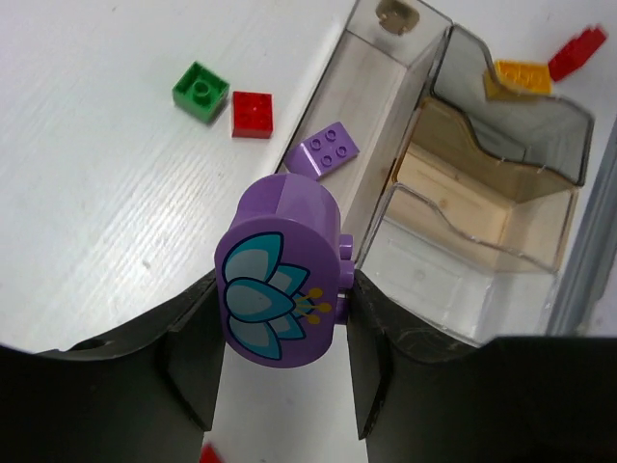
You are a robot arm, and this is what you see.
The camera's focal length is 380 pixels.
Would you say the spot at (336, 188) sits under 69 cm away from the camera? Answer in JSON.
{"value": true}

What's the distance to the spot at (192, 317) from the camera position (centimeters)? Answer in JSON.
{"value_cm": 9.5}

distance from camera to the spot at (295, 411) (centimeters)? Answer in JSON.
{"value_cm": 29.5}

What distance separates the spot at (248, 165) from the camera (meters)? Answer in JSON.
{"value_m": 0.315}

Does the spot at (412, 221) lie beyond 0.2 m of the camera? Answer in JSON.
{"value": true}

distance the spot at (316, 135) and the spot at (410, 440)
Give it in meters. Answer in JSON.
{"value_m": 0.272}

